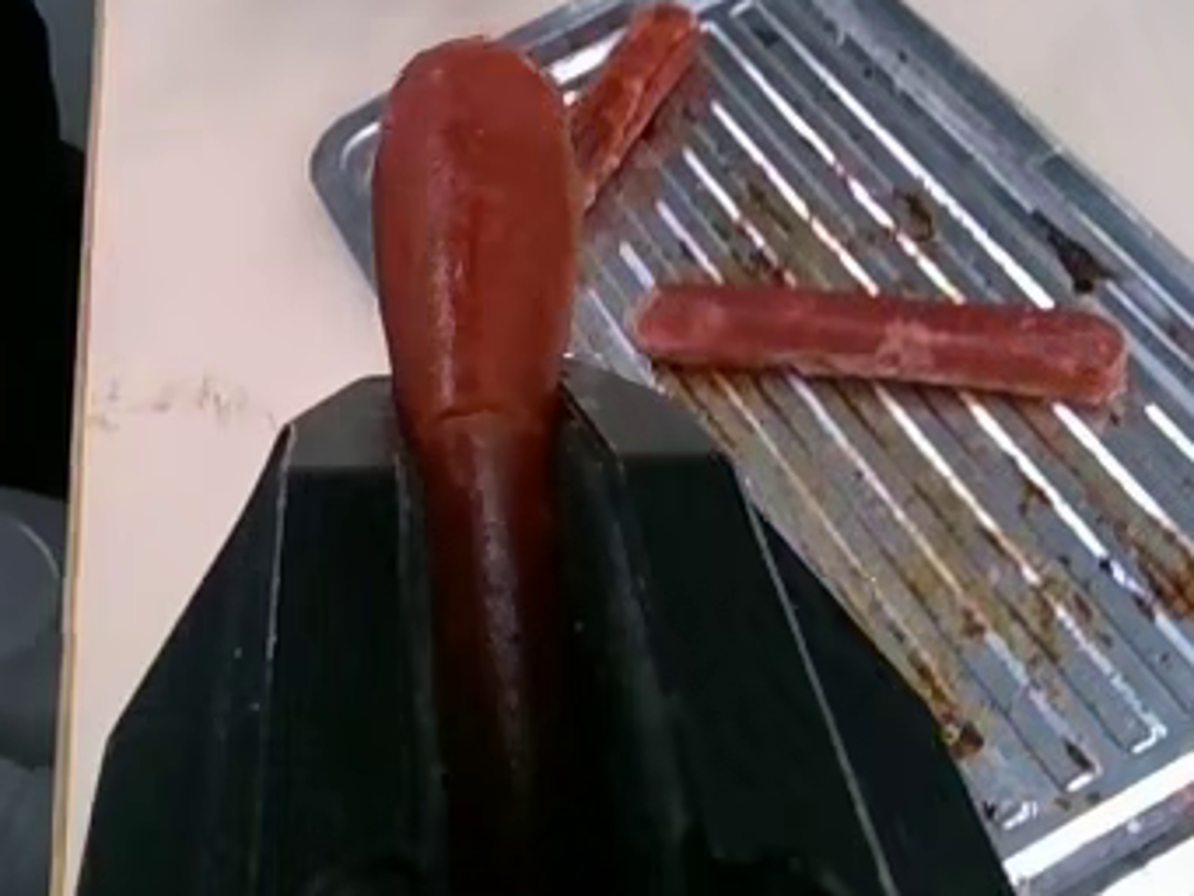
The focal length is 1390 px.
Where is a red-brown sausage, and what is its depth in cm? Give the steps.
Position in the image: (828, 334)
Edges: (635, 315), (1124, 360)
Apparent size = √((1124 − 635)² + (360 − 315)²) = 491 px
Physical size ≈ 8.8 cm
Distance from the camera = focal length × physical size / apparent size = 1390 × 8.8 / 491 = 24.9 cm
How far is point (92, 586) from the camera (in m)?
0.296
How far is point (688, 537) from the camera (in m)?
0.071
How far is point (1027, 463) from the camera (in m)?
0.253
